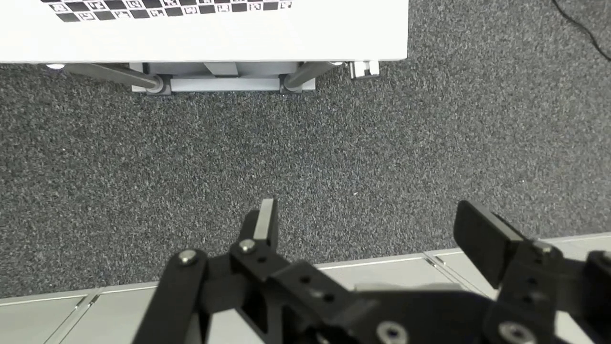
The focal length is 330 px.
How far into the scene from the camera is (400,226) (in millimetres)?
1373

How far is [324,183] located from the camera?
1292 mm

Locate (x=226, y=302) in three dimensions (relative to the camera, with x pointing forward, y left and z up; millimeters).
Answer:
(111, 25, -45)

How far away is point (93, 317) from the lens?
1057 millimetres

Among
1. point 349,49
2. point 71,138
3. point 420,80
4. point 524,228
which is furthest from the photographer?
point 524,228

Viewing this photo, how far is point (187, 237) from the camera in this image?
4.093ft

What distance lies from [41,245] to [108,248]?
22.3cm

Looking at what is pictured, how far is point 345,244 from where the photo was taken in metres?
1.349

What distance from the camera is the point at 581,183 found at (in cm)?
147.2

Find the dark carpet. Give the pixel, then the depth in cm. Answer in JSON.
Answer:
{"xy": [334, 153], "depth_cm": 127.9}

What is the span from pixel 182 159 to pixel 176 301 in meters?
1.180

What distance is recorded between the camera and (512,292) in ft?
0.283

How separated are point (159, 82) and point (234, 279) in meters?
1.032

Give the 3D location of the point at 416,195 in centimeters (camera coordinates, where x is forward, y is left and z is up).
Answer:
(136.1, -48.5, -10.0)

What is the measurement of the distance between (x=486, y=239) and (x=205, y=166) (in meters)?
1.160

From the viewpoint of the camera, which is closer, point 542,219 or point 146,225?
point 146,225

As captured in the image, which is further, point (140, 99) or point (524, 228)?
point (524, 228)

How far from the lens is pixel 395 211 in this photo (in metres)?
1.359
